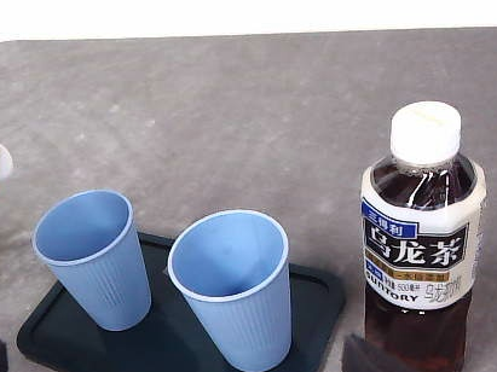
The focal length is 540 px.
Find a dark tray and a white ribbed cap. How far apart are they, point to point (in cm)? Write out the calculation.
Dark tray: pixel (162, 364), depth ≈ 44.4 cm
White ribbed cap: pixel (426, 126), depth ≈ 26.0 cm
Difference across the image ≈ 20.6 cm
Depth difference = 44.4 - 26.0 = 18.4 cm
Straight-line distance = sqrt(difference across the image^2 + depth difference^2) = sqrt(20.6^2 + 18.4^2) = 27.6 cm
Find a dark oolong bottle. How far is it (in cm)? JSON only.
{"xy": [423, 195], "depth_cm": 26.8}
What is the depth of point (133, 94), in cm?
77.3
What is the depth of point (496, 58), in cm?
61.0
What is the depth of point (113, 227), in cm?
47.0
